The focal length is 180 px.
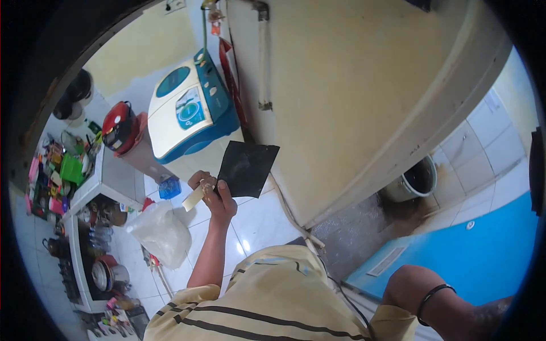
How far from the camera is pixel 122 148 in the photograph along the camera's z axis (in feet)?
2.60

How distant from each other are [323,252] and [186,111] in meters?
1.39

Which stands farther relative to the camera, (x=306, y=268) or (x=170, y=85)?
(x=170, y=85)

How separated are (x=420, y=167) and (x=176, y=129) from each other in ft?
6.33

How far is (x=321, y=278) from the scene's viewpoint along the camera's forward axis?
0.46 m

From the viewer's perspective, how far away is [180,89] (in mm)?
806

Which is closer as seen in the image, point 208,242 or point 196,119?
point 208,242

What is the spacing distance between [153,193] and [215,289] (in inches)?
60.52

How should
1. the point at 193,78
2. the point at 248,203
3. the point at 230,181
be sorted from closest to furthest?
the point at 230,181, the point at 193,78, the point at 248,203

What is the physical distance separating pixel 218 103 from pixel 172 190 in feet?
3.48

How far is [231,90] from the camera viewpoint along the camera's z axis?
3.245ft

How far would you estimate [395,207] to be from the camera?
142.9 centimetres

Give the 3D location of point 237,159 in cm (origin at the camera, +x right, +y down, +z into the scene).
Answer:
(-7.4, -2.1, 32.9)

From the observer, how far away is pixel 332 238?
1352 mm

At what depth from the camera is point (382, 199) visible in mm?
1487

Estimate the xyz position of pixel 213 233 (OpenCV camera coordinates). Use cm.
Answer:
(-14.4, 14.3, 36.5)

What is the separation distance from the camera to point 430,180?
1115 mm

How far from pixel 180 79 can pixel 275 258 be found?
107.4cm

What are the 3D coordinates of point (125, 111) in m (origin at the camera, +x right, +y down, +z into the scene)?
(-1.017, -0.404, 0.803)

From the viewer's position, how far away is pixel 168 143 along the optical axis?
0.69 meters

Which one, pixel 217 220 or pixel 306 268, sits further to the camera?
pixel 306 268

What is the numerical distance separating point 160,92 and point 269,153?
3.195 feet

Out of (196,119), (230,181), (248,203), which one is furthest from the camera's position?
(248,203)
